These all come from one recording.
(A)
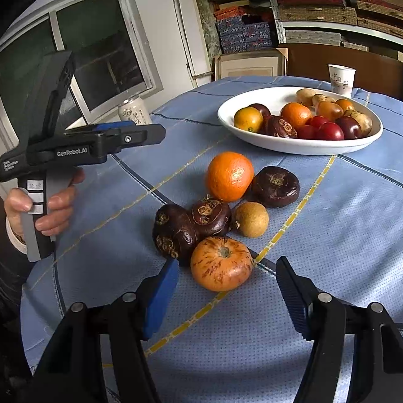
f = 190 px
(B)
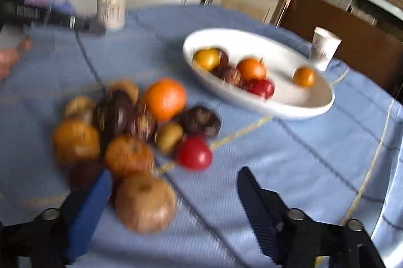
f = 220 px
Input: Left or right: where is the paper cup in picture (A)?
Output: Right.
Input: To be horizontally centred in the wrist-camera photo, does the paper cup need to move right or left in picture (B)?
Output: Left.
